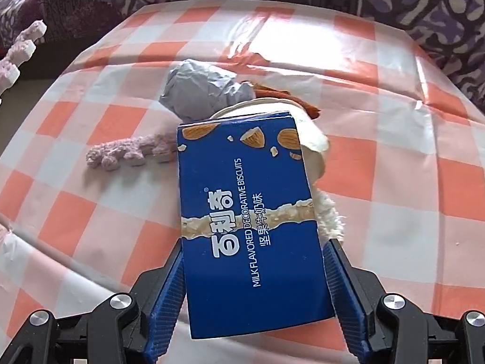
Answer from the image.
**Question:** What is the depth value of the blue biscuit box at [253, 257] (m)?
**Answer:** 0.104 m

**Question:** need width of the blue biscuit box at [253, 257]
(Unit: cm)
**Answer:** 5.2 cm

